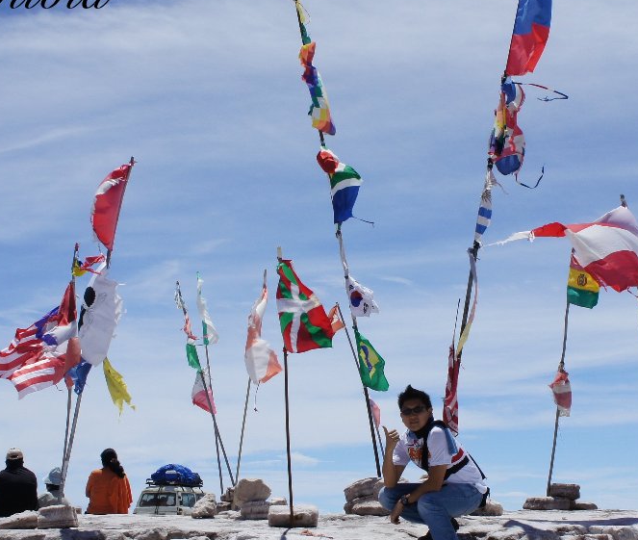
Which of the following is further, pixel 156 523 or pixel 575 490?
pixel 575 490

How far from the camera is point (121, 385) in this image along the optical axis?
44.6 feet

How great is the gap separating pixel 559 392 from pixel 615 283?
177 inches

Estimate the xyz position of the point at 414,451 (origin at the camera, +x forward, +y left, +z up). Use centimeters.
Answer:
(726, -67, -129)

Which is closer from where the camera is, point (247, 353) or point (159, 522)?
point (159, 522)

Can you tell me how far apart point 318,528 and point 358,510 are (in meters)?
1.33

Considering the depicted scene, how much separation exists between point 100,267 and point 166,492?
6794mm

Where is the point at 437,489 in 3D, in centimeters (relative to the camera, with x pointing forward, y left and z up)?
(710, -82, -152)

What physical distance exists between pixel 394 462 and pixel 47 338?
21.2 ft

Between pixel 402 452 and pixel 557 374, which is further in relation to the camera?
pixel 557 374

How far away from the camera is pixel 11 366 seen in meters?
13.1

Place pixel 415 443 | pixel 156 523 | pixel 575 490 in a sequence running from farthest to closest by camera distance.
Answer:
pixel 575 490
pixel 156 523
pixel 415 443

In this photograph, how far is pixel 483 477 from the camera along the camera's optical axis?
24.6 feet

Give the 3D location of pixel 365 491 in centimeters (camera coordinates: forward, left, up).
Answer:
(1005, -45, -217)

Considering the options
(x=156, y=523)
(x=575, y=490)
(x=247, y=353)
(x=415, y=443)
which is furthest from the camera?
(x=247, y=353)

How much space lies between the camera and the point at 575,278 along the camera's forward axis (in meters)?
12.9

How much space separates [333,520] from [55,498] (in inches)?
156

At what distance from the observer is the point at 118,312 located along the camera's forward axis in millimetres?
10213

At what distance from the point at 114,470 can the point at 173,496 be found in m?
4.73

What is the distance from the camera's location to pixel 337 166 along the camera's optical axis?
37.5 feet

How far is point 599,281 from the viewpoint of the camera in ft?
32.6

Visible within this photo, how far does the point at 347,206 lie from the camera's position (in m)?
11.3

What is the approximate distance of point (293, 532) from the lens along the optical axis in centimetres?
781
